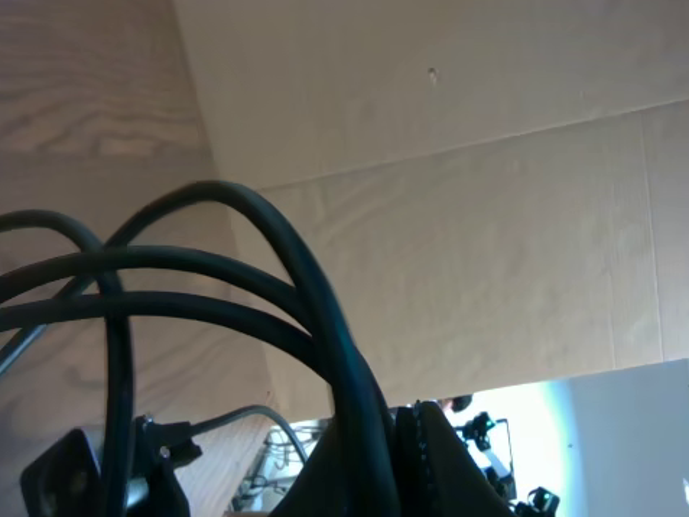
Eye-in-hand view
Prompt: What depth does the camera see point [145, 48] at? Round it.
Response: 2 feet

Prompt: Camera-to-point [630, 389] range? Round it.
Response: 11 feet

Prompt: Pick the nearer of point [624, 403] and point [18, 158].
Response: point [18, 158]

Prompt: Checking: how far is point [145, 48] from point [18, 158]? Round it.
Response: 1 foot

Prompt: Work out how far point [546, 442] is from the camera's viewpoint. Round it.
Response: 11 feet

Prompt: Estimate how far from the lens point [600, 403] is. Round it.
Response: 11 feet

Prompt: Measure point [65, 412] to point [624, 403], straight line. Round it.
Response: 12 feet

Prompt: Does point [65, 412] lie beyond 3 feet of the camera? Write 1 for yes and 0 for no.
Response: 0

